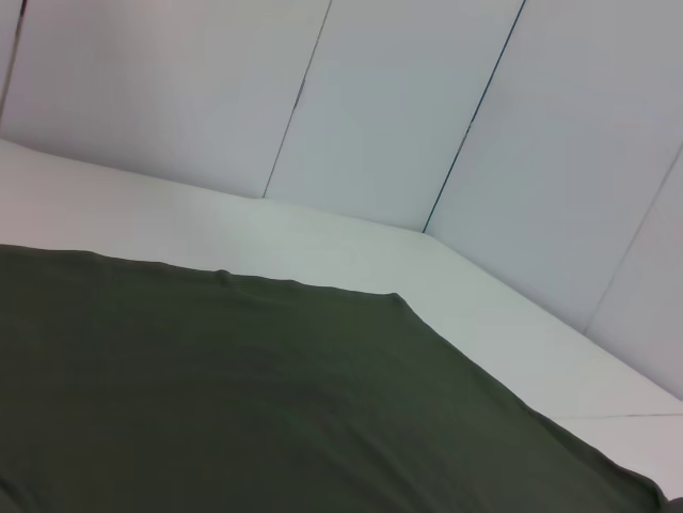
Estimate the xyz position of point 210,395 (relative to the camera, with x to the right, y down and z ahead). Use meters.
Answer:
(-0.086, 0.094, 0.453)

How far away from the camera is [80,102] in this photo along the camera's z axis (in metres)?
0.81

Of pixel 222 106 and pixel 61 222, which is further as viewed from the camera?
pixel 222 106

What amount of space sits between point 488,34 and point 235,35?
461mm

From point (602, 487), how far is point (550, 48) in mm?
768

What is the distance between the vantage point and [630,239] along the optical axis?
95.3 cm

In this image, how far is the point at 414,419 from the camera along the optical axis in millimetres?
533

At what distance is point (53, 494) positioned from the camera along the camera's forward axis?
1.046ft

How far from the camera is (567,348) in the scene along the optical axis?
0.89 metres

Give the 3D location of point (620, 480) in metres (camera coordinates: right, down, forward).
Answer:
(0.244, 0.188, 0.562)

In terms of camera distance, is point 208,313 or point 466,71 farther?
point 466,71

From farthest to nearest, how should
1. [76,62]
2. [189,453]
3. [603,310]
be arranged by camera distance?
[603,310], [76,62], [189,453]

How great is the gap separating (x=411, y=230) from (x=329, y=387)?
2.397 ft

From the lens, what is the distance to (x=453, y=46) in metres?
1.08

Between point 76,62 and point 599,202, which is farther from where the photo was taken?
point 599,202

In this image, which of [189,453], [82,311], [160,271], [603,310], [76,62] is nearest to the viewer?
[189,453]

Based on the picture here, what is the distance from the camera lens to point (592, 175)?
1005 millimetres

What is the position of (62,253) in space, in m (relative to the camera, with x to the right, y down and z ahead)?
(-0.240, -0.006, 0.577)

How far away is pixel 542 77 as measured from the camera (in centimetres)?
108.3

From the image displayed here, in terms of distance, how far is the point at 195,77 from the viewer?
0.87 meters

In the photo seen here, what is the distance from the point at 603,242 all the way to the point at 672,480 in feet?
1.46

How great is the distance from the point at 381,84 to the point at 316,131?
0.434ft

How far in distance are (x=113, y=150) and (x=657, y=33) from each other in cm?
78.5
